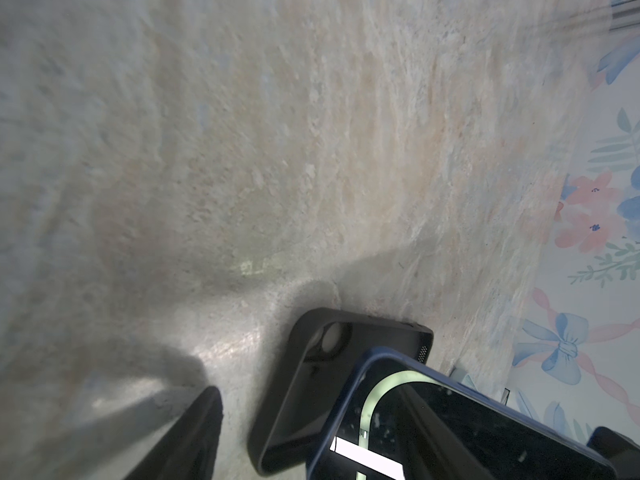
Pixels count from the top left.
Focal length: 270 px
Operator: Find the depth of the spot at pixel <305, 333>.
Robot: Around 4.5 inches.
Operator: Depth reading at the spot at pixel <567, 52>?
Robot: Around 12.8 inches.
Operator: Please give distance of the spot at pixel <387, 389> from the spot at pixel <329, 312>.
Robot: Around 1.5 inches.
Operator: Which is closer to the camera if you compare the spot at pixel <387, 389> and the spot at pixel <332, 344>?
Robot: The spot at pixel <387, 389>.
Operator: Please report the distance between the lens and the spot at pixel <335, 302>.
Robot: Around 5.4 inches.
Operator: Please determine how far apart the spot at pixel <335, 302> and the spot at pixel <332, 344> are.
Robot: Around 0.8 inches.
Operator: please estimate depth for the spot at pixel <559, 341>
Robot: Around 23.4 inches.
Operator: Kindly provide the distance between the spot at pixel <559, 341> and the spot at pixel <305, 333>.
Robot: Around 28.6 inches.
